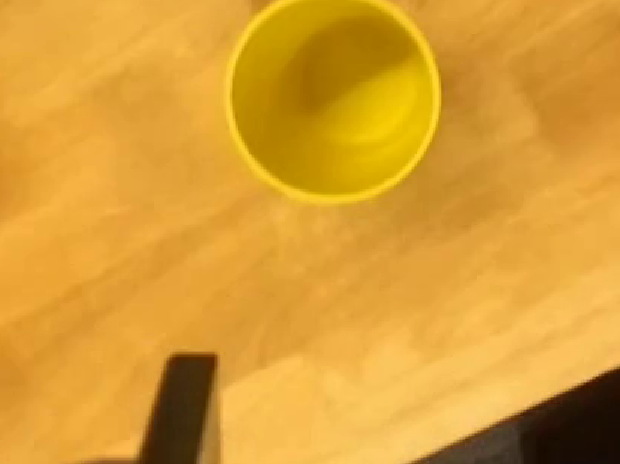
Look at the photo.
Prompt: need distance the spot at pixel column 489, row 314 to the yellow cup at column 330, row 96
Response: 11.9 cm

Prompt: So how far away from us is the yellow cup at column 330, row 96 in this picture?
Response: 47.8 cm

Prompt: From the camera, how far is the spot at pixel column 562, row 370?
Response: 48.8 cm

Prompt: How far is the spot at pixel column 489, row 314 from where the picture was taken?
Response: 48.7 cm

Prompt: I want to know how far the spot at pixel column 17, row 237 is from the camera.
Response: 51.7 cm

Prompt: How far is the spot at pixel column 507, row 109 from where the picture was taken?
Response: 46.8 cm

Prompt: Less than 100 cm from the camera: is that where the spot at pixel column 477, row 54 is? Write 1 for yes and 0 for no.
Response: 1

